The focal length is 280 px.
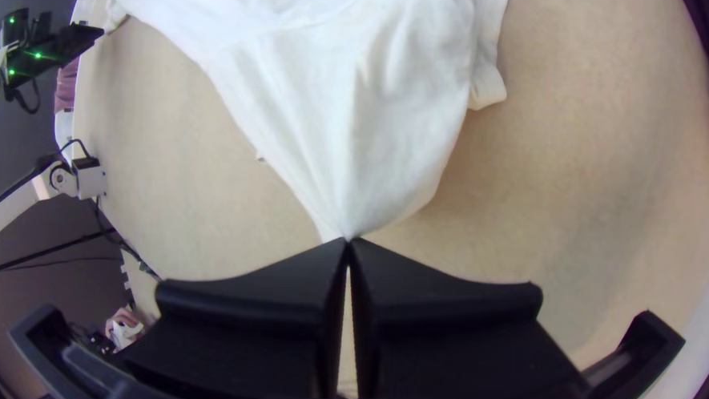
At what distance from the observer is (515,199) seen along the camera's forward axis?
6.17 inches

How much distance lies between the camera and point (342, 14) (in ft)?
0.512

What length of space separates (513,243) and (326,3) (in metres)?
0.212

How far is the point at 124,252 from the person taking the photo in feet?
1.214

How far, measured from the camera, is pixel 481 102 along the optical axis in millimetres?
140

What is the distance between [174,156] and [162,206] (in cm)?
7.5

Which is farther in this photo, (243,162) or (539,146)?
(243,162)

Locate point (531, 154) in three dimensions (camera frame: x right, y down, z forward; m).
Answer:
(0.112, -0.026, 0.146)

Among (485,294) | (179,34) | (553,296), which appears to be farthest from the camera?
(179,34)

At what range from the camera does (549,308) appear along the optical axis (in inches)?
6.44

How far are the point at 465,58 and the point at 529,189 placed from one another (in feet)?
0.300

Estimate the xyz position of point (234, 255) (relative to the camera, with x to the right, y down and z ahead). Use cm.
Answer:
(-11.7, 5.7, 24.8)

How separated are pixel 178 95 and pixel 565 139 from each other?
1.113 feet

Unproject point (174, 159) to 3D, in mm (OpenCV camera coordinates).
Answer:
(-195, -38, 249)

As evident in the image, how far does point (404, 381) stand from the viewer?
1.23 inches

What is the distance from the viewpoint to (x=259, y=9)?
17.4cm

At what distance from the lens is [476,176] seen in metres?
0.162

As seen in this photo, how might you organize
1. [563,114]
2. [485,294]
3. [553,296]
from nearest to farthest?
[485,294] < [563,114] < [553,296]

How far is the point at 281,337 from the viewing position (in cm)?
3.9

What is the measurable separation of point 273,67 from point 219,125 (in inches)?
3.08

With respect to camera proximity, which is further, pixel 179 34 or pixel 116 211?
pixel 116 211

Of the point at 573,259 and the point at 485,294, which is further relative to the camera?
the point at 573,259

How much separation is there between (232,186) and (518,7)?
0.264 metres
